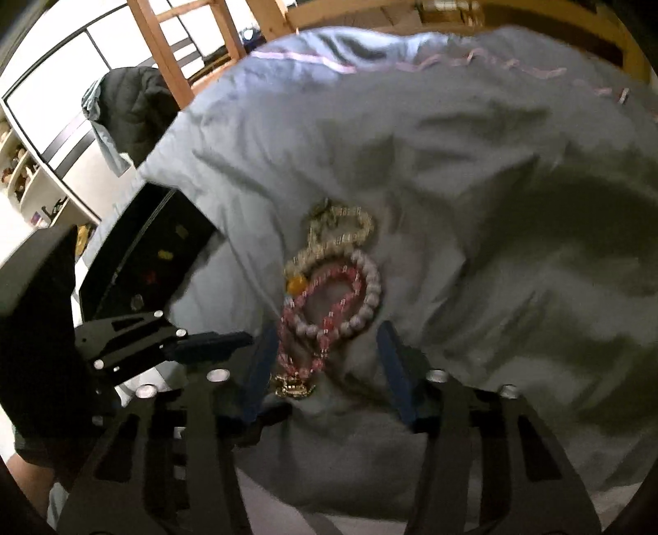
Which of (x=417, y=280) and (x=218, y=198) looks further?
(x=218, y=198)

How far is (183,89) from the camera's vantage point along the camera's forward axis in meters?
0.46

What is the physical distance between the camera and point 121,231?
237 mm

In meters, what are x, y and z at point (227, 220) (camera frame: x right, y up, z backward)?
(-0.099, 0.045, -0.231)

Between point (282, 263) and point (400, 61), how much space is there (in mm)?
395

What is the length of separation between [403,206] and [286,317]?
0.11 m

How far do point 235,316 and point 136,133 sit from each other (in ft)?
4.48

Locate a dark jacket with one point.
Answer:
[127,111]

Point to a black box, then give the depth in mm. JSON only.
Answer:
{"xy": [164, 255], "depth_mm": 202}

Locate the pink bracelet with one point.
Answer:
[324,304]

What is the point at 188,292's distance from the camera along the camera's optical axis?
20.3 centimetres

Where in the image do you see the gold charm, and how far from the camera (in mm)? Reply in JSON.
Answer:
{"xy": [292, 384], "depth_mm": 136}

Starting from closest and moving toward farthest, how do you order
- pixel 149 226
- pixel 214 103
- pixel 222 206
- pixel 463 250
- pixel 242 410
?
1. pixel 242 410
2. pixel 463 250
3. pixel 149 226
4. pixel 222 206
5. pixel 214 103

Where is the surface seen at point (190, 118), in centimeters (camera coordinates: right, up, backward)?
(-23.9, 25.4, -33.6)

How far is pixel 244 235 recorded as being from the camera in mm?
210

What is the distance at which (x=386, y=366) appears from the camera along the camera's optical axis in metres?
0.10

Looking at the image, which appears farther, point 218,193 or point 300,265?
point 218,193

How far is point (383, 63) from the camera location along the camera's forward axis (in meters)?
0.32

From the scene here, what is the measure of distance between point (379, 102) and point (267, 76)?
0.828ft

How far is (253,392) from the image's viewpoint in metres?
0.08

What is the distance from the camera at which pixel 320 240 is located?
0.18 m
